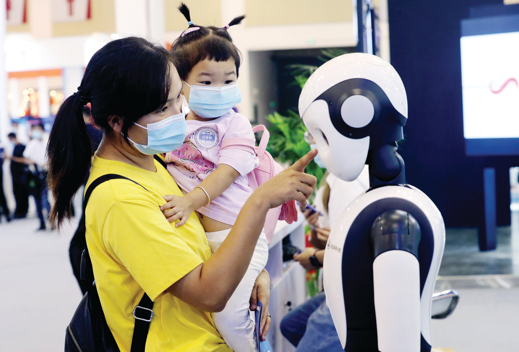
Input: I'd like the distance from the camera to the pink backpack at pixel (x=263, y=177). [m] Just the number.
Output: 1.741
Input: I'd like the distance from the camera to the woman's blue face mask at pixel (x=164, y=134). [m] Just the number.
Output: 1.444
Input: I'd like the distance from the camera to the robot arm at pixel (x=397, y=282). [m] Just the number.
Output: 1.286
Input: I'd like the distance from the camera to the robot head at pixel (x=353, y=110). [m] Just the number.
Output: 1.329
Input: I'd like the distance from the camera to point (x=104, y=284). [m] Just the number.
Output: 1.365
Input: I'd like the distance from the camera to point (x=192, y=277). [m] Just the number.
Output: 1.321
